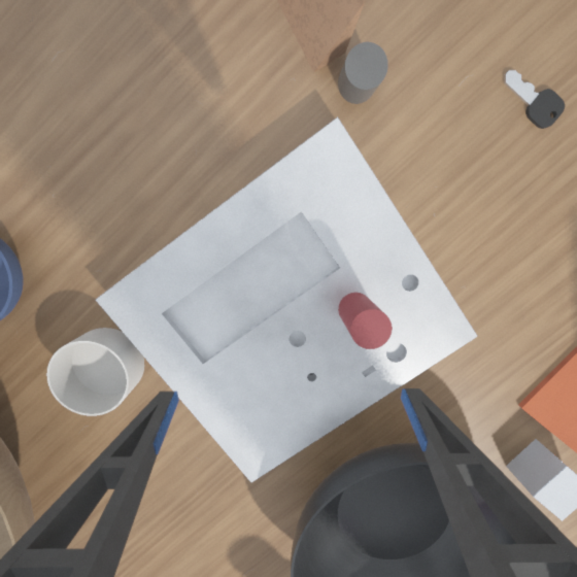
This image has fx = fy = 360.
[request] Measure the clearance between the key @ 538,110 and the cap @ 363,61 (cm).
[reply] 7.4
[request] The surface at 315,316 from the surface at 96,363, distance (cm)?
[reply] 14.8
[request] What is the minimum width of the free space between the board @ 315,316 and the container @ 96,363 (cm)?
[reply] 0.7
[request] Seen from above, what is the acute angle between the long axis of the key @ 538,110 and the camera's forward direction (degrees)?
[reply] 48
